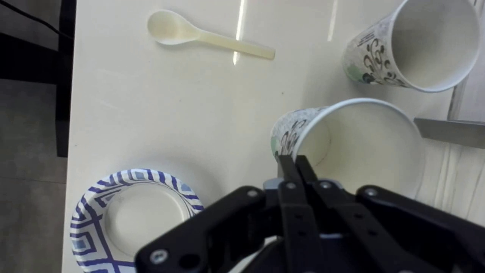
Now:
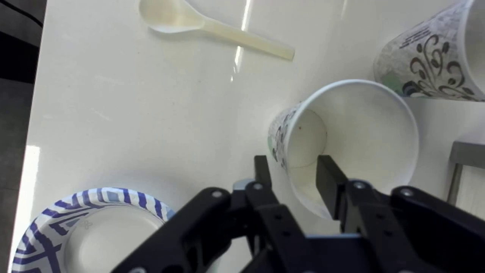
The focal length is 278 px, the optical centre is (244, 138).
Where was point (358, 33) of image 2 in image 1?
[328, 33]
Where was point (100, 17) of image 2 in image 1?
[117, 36]
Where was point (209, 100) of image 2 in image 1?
[208, 96]
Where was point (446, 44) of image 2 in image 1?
[382, 46]
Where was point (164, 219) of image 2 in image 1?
[179, 191]
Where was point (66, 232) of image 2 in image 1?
[105, 205]
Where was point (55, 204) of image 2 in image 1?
[97, 182]
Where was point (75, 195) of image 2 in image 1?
[111, 175]
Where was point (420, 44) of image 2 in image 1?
[368, 45]
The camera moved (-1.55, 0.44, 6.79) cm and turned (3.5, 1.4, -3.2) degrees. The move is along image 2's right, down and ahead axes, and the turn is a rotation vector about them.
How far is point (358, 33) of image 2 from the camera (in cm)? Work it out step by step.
Same point in image 1: (328, 33)
Lens distortion: small
Corrected for the turn = (328, 33) rotated by (-3.5, -1.4, 3.2) degrees = (324, 57)
Parallax in x = 324 - 358 = -34 px
Pixels from centre = 324 - 244 = 80 px
Depth = (focal length * move right - pixels from centre * move ahead) / parallax = (278 * (-1.55) - 80 * 6.79) / (-34) = (-430.9 - 543.2) / (-34) = -974.1 / (-34) = 28.7 cm
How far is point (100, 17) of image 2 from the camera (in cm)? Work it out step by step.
Same point in image 1: (117, 36)
Lens distortion: small
Corrected for the turn = (117, 36) rotated by (-3.5, -1.4, 3.2) degrees = (117, 47)
Parallax in y = 47 - 17 = 30 px
Pixels from centre = 47 - 138 = -91 px
Depth = (focal length * move down - pixels from centre * move ahead) / parallax = (278 * 0.44 - (-91) * 6.79) / 30 = (122.32 - (-617.89)) / 30 = 740.21 / 30 = 24.7 cm
